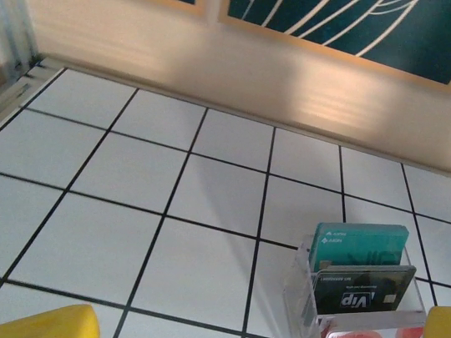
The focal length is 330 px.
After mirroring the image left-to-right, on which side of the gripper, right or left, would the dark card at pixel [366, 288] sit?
left
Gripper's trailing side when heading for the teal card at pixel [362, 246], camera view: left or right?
left
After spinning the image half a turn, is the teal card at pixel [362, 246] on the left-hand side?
yes
